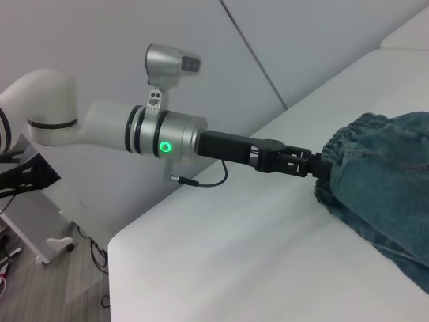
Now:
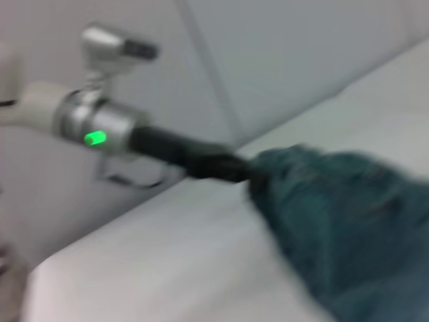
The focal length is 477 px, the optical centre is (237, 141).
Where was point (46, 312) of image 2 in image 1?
[121, 286]
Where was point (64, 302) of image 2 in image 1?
[136, 275]
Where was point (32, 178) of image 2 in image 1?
[88, 163]
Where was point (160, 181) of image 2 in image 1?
hidden
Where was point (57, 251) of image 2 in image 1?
[121, 228]
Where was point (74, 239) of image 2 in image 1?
[135, 214]
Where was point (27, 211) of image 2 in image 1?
[88, 194]
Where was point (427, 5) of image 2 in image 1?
out of view
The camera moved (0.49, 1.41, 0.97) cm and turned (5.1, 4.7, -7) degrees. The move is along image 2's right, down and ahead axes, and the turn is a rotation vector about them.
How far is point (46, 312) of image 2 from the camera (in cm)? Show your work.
Same point in image 1: (121, 286)
Lens distortion: small
Without the rotation = (121, 286) rotated by (-5.1, -4.7, 7) degrees = (54, 319)
Shift in x = 54 - 46 = 8 px, too small to triangulate
Depth ≈ 63.0 cm
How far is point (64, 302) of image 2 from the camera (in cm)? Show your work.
Same point in image 1: (136, 275)
Lens distortion: small
Without the rotation = (136, 275) rotated by (-5.1, -4.7, 7) degrees = (72, 309)
Shift in x = 72 - 64 = 8 px, too small to triangulate
Depth ≈ 63.6 cm
